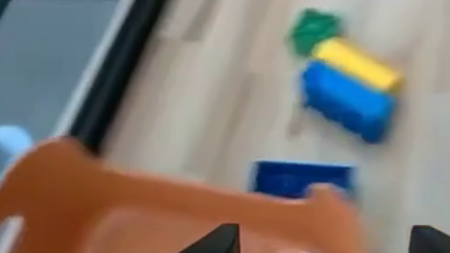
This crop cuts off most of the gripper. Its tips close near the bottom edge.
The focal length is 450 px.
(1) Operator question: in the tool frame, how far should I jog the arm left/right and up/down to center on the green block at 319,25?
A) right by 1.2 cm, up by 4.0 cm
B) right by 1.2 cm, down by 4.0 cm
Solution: A
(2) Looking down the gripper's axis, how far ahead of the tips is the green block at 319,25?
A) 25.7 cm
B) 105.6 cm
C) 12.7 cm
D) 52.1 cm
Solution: A
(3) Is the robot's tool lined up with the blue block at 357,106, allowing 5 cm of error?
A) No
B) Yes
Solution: B
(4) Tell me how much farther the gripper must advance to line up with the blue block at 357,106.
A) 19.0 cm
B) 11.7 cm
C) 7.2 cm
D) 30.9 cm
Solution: A
